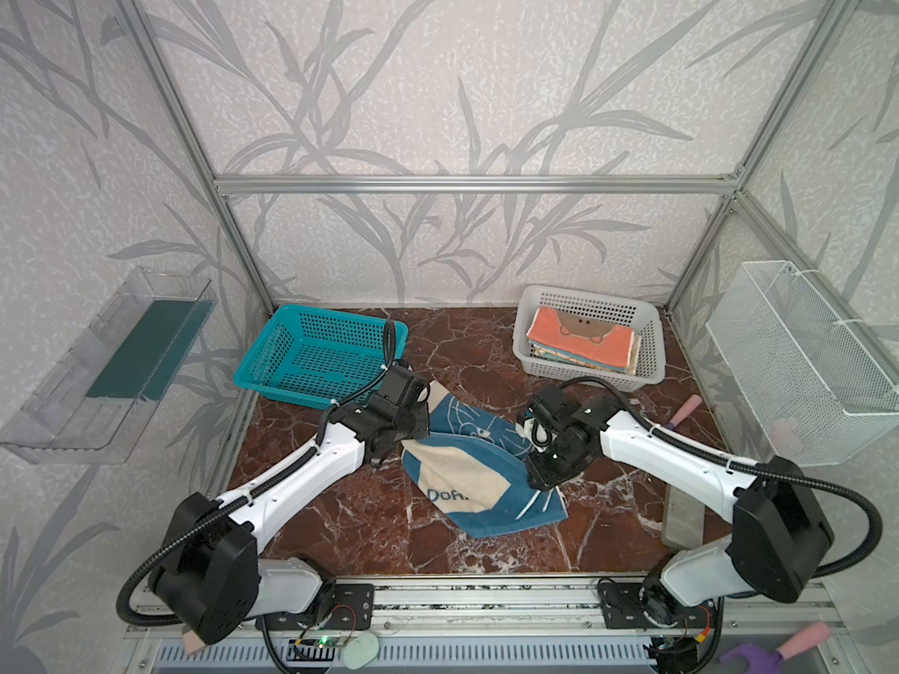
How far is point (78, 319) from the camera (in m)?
0.649
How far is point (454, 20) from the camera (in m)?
0.751
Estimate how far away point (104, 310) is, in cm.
68.7
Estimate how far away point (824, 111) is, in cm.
77.3
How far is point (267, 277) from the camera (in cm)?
120.1
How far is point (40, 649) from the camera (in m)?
0.589
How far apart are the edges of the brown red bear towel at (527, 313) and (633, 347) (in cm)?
27.9
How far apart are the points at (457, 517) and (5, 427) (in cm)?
70.3
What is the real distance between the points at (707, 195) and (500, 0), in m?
0.651
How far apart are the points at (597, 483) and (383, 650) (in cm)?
52.0
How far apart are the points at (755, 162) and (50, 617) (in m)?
1.497
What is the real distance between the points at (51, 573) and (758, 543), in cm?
92.0
